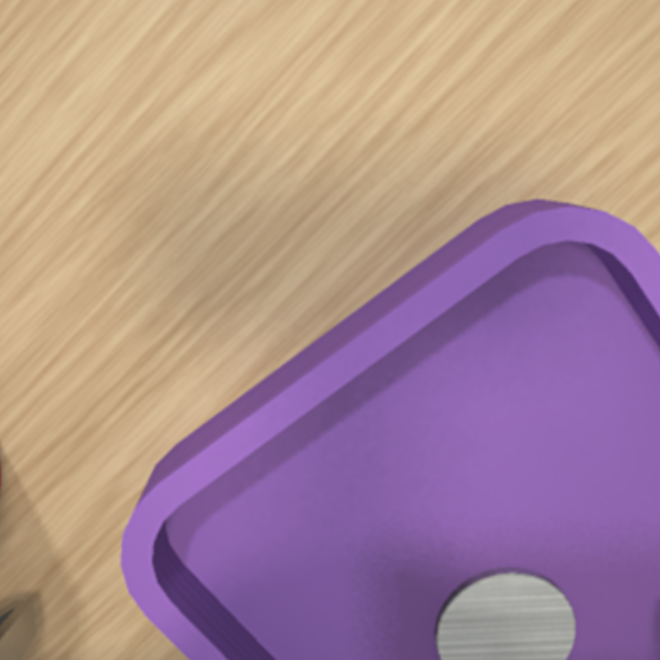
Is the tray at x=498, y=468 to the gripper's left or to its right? Right
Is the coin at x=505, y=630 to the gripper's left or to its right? Right
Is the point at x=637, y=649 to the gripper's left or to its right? Right
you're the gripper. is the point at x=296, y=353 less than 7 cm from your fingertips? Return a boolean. True
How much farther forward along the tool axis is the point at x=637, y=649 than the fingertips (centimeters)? 1 cm
